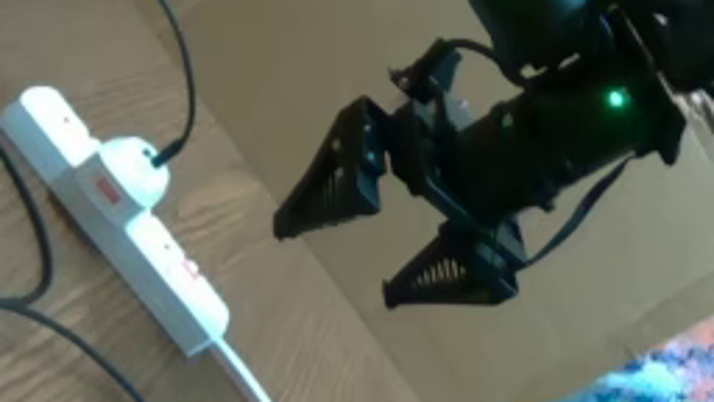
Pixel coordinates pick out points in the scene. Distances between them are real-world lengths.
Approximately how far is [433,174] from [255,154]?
1.830 feet

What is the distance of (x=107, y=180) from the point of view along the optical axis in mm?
592

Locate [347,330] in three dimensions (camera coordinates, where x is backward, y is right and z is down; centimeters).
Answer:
(-97.5, -1.0, 14.1)

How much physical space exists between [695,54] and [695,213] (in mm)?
590

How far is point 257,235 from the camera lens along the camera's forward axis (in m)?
0.904

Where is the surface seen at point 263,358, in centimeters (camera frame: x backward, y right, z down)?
(-74.2, -7.6, 13.0)

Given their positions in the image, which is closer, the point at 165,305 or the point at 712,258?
the point at 165,305

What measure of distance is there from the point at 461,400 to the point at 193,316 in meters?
0.514

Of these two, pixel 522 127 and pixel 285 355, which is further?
pixel 285 355

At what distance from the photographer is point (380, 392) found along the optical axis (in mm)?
947

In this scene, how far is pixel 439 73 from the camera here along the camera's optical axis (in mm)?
538

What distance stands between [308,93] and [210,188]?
180mm

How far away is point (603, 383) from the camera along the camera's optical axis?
1.052 meters

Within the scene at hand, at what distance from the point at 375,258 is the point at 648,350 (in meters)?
0.332

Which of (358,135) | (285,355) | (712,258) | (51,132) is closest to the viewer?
(358,135)

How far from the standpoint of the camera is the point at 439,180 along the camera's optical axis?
0.481m

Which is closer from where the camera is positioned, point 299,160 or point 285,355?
point 285,355

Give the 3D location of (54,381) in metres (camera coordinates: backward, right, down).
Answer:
(-0.491, -0.164, 0.098)

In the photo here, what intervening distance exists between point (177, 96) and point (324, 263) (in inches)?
9.74

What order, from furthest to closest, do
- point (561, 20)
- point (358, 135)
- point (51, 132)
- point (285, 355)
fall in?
point (285, 355), point (51, 132), point (358, 135), point (561, 20)

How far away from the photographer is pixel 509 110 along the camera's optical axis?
47.9 cm

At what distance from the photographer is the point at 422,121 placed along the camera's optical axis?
0.496 m

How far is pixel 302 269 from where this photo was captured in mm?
966
